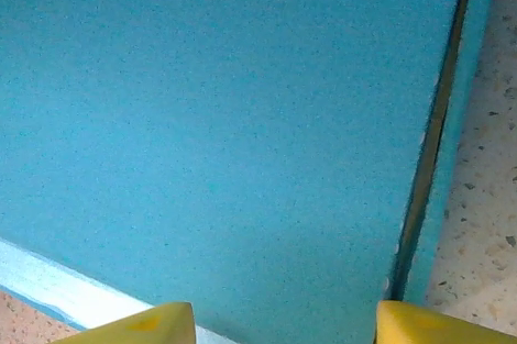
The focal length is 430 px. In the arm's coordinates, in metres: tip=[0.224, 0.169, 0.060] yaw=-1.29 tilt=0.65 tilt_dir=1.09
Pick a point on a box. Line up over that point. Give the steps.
Box: pixel (199, 82)
Going straight down, the gripper lands at: (313, 301)
Error right in the picture ≈ -0.033 m
Error up in the picture ≈ 0.056 m
Picture right, in the arm's axes = (cos(yaw), sin(yaw)) = (cos(-1.29), sin(-1.29)) = (0.277, -0.961)
Picture up, in the arm's axes = (-sin(yaw), cos(yaw)) = (0.961, 0.277)
Move = error right × picture right + error up × picture up = -0.033 × (0.277, -0.961) + 0.056 × (0.961, 0.277) = (0.045, 0.047) m
Target = tip + move = (0.224, 0.169) + (0.045, 0.047) = (0.269, 0.216) m
Length of the move = √(0.045² + 0.047²) = 0.065 m
Lined up to begin with (within 0.02 m)? 0.065 ≥ 0.02, so no
